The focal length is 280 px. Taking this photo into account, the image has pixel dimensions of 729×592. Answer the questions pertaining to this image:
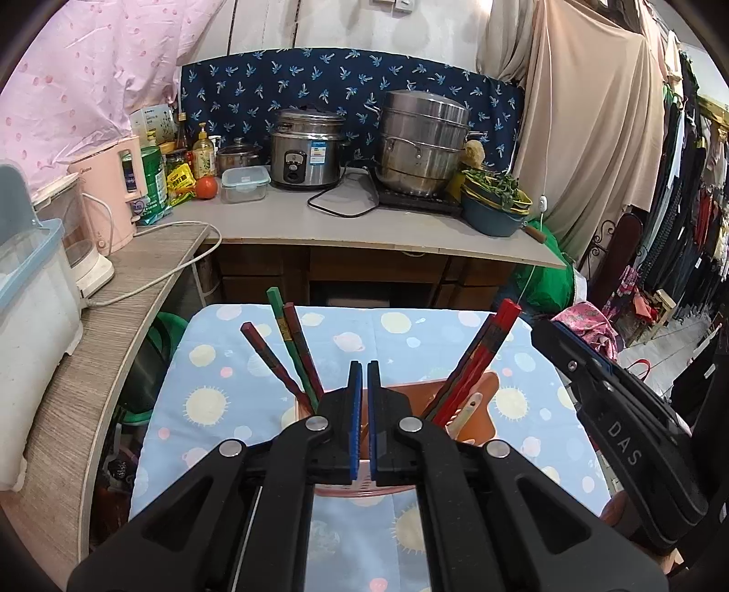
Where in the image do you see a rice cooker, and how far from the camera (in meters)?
(305,154), 0.761 meters

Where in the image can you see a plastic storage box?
(27,296)

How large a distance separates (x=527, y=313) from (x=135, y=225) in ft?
4.539

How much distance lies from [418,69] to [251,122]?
0.702 meters

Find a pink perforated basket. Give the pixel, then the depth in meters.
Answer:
(482,410), 0.257 meters

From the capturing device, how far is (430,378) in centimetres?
40.6

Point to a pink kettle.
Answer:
(109,200)

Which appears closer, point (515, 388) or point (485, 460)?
point (485, 460)

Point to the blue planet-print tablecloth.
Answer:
(227, 387)

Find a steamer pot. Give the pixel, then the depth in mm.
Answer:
[423,145], 700 mm

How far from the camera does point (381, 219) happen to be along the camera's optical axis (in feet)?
2.488

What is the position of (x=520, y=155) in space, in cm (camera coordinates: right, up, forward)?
(65.2, 58.8, 94.3)

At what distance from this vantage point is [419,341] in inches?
18.30

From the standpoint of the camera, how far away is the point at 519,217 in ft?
2.427

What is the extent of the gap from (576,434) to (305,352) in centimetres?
46.0

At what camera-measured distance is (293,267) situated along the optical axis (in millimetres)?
811

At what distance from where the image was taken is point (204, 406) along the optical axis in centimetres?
31.8

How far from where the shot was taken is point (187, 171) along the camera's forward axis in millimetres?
732

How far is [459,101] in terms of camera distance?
909 mm

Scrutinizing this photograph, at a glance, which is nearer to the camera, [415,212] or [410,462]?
[410,462]

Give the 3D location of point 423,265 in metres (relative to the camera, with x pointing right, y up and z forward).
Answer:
(0.181, 0.092, 0.847)

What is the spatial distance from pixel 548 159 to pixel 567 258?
493 mm

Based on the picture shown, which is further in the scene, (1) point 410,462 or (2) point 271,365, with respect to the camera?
(2) point 271,365
